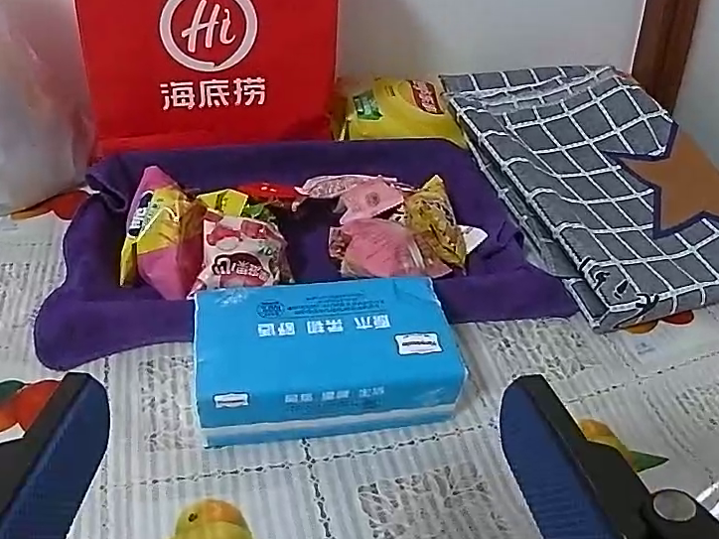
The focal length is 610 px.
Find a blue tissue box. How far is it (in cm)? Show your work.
Pixel: (346, 353)
Edge pixels: (196, 369), (457, 348)
Apparent size = √((457 - 196)² + (369 - 348)²) = 262 px
Real size ≈ 15.1 cm
Depth = focal length · real size / apparent size = 610 · 15.1 / 262 = 35.2 cm
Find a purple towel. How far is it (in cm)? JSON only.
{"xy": [92, 318], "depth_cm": 39.2}
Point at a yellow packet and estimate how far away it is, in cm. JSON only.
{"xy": [384, 107], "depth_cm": 61.4}
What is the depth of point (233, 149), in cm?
56.6
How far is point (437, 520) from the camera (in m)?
0.311
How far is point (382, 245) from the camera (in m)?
0.439
